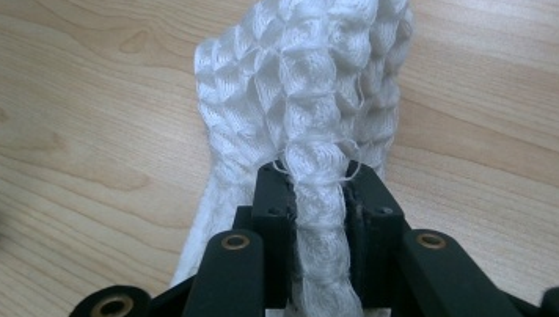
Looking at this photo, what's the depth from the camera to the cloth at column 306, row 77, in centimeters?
roughly 7.8 cm
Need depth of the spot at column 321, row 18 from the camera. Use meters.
roughly 0.078 m
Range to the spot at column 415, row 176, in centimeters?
roughly 12.4 cm
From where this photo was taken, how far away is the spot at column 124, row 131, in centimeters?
roughly 14.8 cm
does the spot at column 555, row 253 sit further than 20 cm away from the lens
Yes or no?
no
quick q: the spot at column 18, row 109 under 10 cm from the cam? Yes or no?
no
